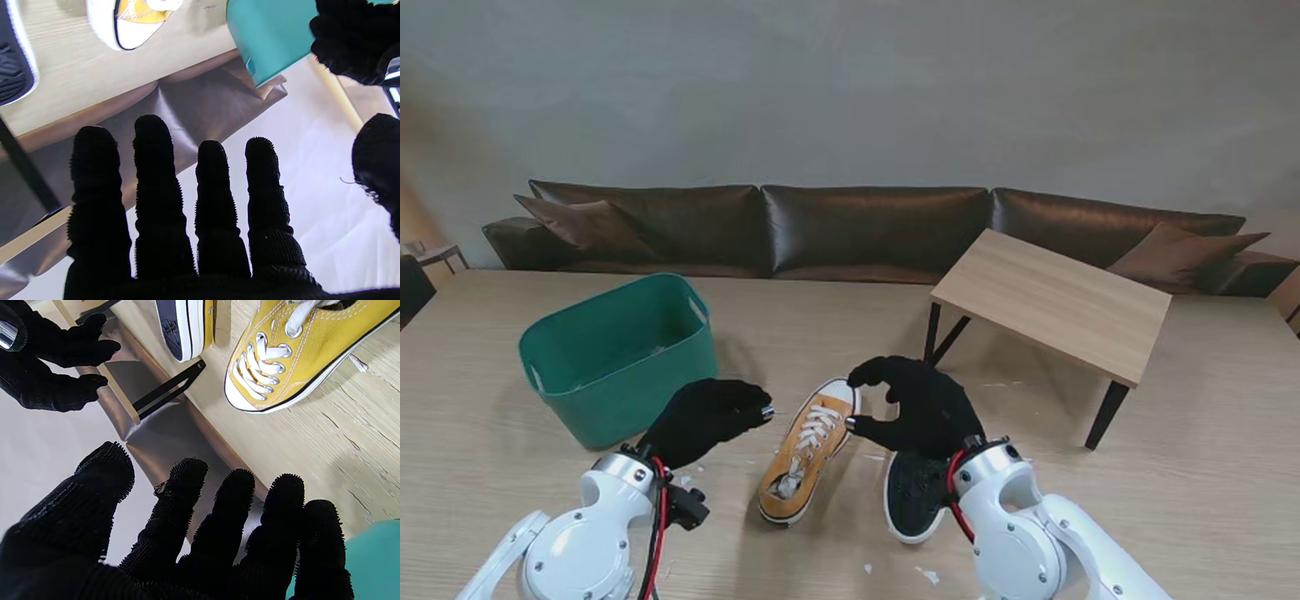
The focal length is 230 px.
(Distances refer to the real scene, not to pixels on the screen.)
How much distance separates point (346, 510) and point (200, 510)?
0.298m

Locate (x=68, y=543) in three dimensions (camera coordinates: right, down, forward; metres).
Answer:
(-0.035, 0.025, 0.057)

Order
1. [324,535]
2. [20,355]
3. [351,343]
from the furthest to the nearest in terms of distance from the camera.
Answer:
[20,355] > [351,343] > [324,535]

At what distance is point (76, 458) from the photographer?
22.58 inches

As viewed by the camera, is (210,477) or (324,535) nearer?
(324,535)

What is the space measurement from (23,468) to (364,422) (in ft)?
2.271

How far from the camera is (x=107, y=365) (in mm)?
712

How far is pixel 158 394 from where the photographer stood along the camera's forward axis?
407 mm

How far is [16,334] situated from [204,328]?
217mm

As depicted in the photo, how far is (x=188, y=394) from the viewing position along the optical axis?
1.990 ft

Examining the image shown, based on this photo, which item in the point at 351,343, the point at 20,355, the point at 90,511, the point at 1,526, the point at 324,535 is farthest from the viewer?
the point at 1,526

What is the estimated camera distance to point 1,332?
0.143m

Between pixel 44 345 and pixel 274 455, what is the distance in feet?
1.123

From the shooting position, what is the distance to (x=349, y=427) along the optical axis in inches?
8.91

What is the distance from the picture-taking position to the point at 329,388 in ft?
0.720

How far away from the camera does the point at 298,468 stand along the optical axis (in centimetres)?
34.9

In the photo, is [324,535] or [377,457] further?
[377,457]

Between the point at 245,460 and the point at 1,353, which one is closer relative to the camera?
the point at 1,353

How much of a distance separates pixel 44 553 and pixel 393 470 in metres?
0.261

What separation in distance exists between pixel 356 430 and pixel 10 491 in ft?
2.295

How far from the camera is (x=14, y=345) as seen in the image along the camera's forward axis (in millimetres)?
151

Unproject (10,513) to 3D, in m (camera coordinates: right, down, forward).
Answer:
(-0.458, 0.153, 0.507)

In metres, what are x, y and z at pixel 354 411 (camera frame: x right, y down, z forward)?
(0.134, -0.034, 0.211)
